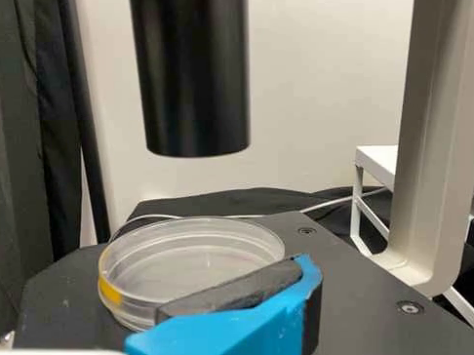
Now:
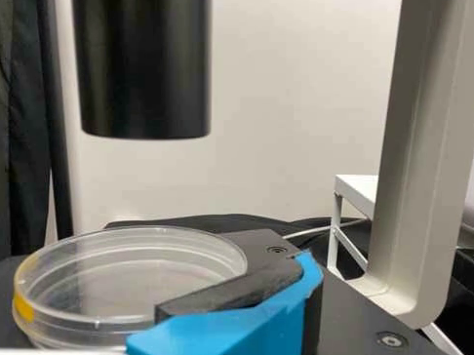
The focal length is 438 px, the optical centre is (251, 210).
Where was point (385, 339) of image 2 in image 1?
[404, 308]
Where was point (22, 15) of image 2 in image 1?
[43, 4]
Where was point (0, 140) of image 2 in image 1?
[32, 129]
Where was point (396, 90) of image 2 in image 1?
[410, 86]
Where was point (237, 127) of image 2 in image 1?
[256, 102]
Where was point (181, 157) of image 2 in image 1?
hidden
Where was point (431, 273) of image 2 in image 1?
[445, 248]
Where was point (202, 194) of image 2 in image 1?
[225, 170]
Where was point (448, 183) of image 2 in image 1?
[458, 169]
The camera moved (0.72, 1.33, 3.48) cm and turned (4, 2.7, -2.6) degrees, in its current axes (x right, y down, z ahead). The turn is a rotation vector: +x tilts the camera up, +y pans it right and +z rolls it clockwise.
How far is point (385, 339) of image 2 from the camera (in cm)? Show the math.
Match in image 1: (404, 308)
Lens distortion: small
Corrected for the turn = (404, 308) rotated by (-4, -2.7, 2.6) degrees = (379, 345)
Disparity in x = 379 - 385 = -6 px, too small to triangulate
Depth by eye ≈ 18.6 cm
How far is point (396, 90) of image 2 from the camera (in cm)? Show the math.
Match in image 1: (410, 86)
Lens distortion: small
Corrected for the turn = (410, 86) rotated by (-4, -2.7, 2.6) degrees = (389, 127)
Disparity in y = 127 - 90 = 37 px
Pixels from centre = 127 - 210 = -83 px
Depth = (focal length × move down - pixels from centre × move ahead) / disparity = (438 × 1.33 - (-83) × 3.48) / 37 = (582.54 - (-288.84)) / 37 = 871.38 / 37 = 23.6 cm
